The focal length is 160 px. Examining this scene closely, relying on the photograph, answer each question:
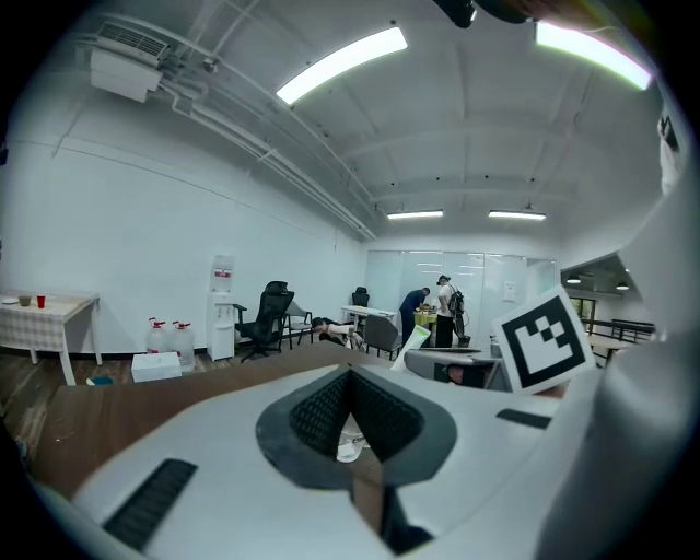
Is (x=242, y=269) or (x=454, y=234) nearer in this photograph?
(x=242, y=269)

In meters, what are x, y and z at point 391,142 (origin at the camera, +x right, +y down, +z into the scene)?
(0.761, -2.534, 2.449)

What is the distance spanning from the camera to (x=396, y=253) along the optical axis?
193.89 inches

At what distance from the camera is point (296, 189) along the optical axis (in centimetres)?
308.3

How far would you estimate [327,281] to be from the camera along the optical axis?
4107 mm

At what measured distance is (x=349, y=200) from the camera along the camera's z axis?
4.309 meters

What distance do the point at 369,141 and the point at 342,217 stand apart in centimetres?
181.9

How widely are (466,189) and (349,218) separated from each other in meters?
2.900

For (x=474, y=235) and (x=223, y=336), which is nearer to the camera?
(x=223, y=336)

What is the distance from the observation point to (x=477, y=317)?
3610 millimetres

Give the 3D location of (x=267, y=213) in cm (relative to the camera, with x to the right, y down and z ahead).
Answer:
(-142.9, -117.6, 259.2)

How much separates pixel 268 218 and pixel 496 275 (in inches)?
212.01

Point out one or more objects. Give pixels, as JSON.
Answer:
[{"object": "straw", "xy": [415, 342]}, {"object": "cup", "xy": [348, 443]}]

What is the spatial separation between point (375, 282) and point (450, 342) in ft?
9.395

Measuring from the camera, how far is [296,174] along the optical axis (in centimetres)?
245.2

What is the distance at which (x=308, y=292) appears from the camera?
141.59 inches

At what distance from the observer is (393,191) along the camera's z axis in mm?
3979
